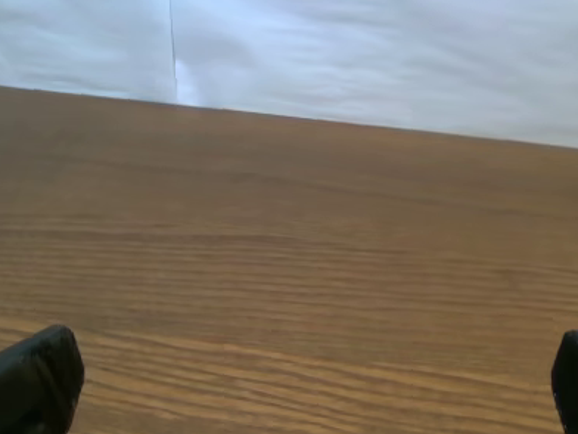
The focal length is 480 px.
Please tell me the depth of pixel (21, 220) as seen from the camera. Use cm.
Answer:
42.4 centimetres
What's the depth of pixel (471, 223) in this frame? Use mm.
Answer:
449 millimetres
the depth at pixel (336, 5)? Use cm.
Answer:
55.2 centimetres
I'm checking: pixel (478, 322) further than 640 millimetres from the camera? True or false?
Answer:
false
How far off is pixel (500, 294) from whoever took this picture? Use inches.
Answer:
14.5 inches
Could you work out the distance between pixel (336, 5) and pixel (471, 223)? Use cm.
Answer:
29.7 centimetres
